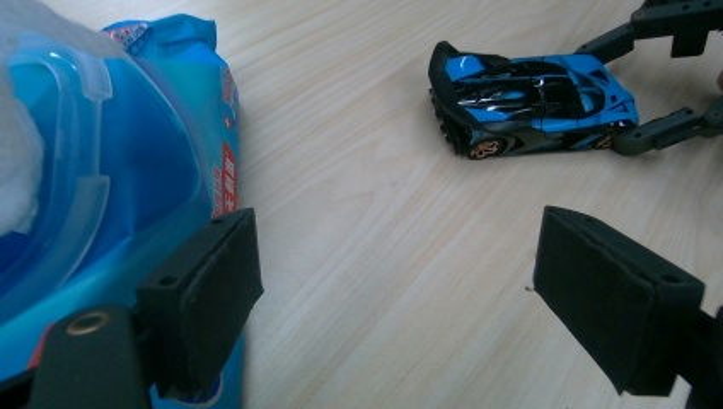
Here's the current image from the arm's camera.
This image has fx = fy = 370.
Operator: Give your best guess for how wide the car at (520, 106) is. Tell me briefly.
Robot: It measures about 2.4 in.
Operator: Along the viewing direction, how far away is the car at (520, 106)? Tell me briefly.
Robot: Looks like 8.5 in.
